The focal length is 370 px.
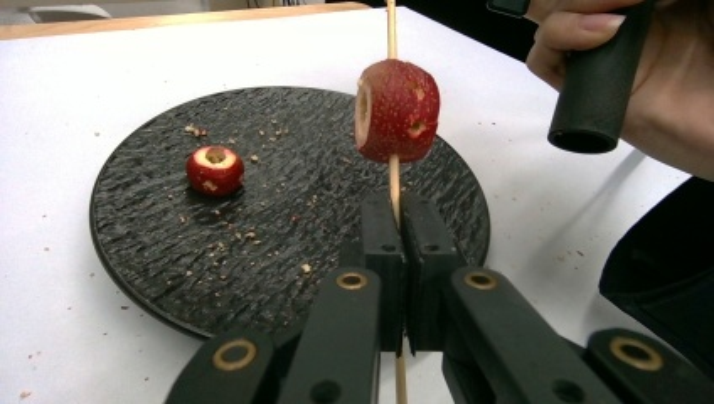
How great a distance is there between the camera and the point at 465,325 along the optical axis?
0.062 metres

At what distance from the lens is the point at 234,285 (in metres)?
0.158

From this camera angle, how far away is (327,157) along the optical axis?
24.4cm

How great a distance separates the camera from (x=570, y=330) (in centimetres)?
18.5

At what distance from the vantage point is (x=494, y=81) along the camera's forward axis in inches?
16.21

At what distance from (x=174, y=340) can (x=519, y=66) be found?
1.566 feet

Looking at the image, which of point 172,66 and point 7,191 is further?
point 172,66

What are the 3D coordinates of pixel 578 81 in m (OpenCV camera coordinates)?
(0.082, -0.045, 0.134)

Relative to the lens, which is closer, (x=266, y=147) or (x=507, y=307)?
(x=507, y=307)

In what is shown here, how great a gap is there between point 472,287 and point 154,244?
0.147 metres

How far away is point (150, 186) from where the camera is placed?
0.189 metres

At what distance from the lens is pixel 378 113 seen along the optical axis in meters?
0.086

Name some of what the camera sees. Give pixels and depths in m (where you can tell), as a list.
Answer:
- fruit (398, 110): 0.084 m
- plate (142, 244): 0.160 m
- skewer (391, 180)

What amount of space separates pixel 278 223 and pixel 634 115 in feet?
0.537

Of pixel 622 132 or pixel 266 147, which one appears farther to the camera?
pixel 266 147

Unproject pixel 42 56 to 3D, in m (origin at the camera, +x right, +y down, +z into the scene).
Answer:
(-0.259, -0.121, 0.299)

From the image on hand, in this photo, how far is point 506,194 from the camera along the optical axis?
262 mm

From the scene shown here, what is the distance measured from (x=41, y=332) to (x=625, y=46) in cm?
24.6
